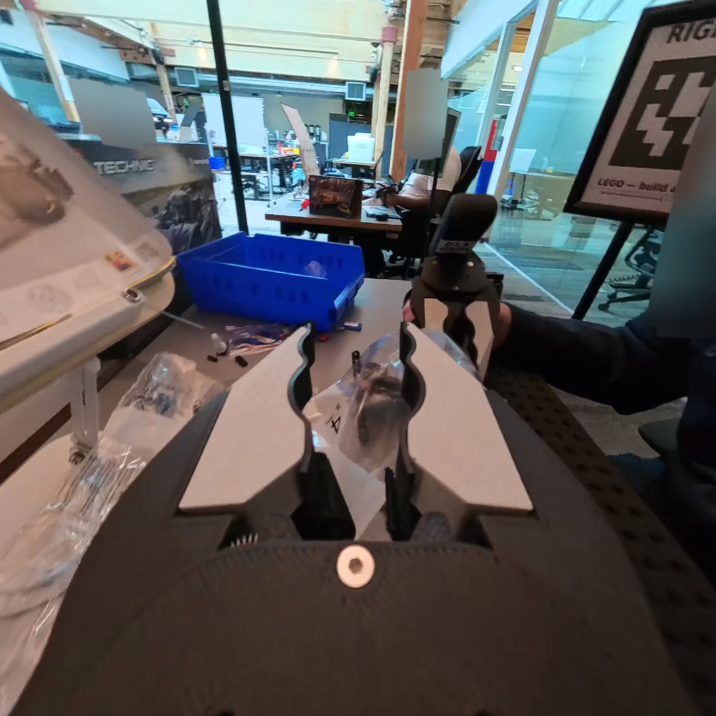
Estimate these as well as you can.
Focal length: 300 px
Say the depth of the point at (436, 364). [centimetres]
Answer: I'd estimate 10.4 centimetres.
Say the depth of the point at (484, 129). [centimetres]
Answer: I'd estimate 429.5 centimetres.
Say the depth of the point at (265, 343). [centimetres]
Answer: I'd estimate 48.9 centimetres.
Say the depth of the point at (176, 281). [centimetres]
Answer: I'd estimate 53.6 centimetres.
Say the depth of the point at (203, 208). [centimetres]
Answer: I'd estimate 61.0 centimetres.
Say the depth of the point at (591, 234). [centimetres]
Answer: I'd estimate 379.2 centimetres.
